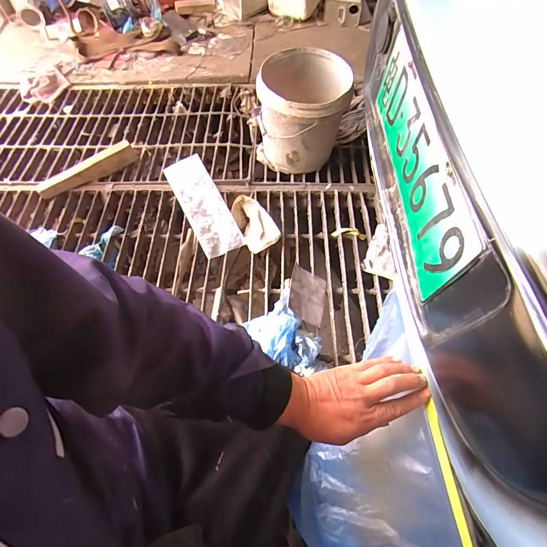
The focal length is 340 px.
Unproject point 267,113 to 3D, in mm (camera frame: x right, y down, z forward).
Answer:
(-17, -451, 940)

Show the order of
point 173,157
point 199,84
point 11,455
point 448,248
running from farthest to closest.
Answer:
point 199,84 > point 173,157 > point 448,248 > point 11,455

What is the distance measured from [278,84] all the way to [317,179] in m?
0.31

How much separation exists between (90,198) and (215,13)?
1.23m

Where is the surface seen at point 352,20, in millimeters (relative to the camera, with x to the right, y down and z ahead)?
(374, -1205, 1591)

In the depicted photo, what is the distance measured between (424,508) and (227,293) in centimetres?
82.1

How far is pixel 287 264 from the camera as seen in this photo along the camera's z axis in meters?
1.15

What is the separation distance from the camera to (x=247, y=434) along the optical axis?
0.51m

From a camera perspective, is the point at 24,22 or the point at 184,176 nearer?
the point at 184,176

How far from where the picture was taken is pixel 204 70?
144.8cm

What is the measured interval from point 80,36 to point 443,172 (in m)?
1.97

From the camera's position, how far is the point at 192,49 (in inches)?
61.57

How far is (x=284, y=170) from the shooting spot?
109.6 cm

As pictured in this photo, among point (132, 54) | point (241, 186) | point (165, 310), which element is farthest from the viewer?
point (132, 54)

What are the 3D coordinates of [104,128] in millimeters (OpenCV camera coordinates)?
(-640, -550, 1261)

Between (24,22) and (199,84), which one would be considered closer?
(199,84)

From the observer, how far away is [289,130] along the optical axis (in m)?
0.93

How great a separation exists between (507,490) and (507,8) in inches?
20.20

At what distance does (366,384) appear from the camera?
17.65 inches

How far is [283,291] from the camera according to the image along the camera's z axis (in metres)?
0.84

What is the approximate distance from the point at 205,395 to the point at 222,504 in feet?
0.55

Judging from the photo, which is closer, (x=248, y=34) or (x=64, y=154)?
(x=64, y=154)

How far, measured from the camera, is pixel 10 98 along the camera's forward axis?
1.31 metres
